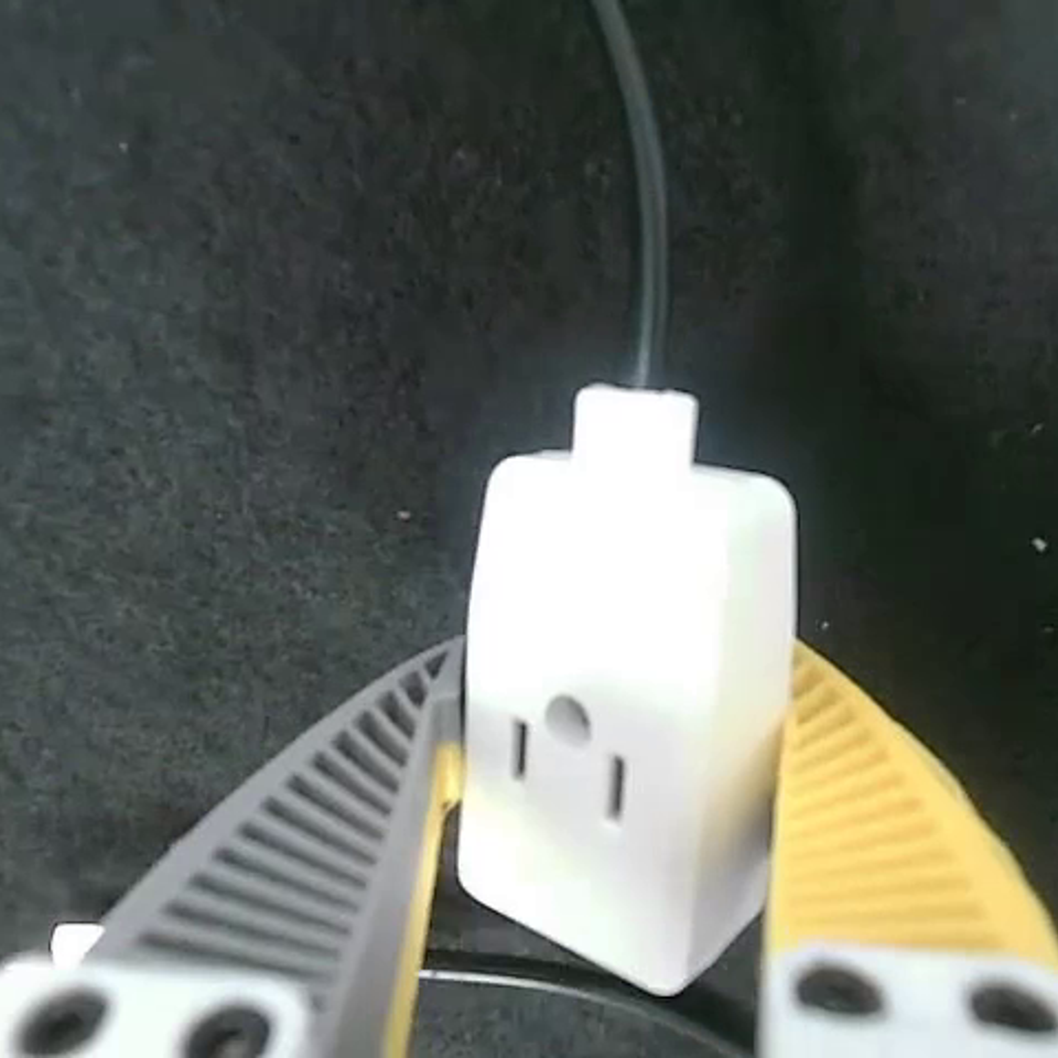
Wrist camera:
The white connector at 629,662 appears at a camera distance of 10.1 centimeters.
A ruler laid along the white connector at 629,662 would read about 6.0 centimeters.
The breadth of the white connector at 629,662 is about 3.5 centimeters.
